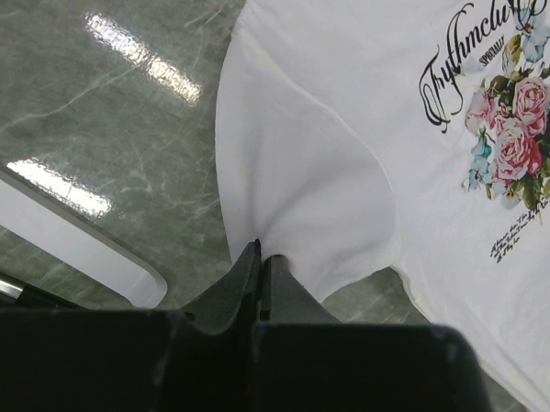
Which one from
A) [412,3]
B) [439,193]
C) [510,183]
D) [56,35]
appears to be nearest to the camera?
[56,35]

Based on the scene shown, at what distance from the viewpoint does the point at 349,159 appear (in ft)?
1.065

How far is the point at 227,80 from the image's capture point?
28.8 centimetres

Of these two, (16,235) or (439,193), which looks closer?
(16,235)

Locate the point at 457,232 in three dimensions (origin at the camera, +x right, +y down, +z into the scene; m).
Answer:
(0.204, 0.030, 0.396)

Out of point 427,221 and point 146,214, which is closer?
point 146,214

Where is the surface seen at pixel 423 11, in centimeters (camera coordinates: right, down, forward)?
(14.1, -18.4, 33.6)

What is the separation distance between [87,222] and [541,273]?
541mm

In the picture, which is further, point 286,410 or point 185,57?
point 185,57

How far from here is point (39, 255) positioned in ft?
0.974

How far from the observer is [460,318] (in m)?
0.428

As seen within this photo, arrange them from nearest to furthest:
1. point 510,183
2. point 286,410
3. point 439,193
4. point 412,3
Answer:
1. point 286,410
2. point 412,3
3. point 439,193
4. point 510,183

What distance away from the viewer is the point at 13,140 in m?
0.277

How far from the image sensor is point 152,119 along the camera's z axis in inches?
11.95

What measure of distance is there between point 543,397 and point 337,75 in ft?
1.831

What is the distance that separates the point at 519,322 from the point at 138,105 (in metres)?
0.529

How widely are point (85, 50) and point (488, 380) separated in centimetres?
61.1

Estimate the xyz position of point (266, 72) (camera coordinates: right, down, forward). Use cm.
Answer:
(-0.7, -10.9, 29.5)

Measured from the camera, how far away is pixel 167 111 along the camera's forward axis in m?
0.306

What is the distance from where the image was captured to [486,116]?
37.5cm

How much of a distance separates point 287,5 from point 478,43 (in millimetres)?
205

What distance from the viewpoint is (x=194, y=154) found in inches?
12.51

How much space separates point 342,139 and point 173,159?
0.488ft
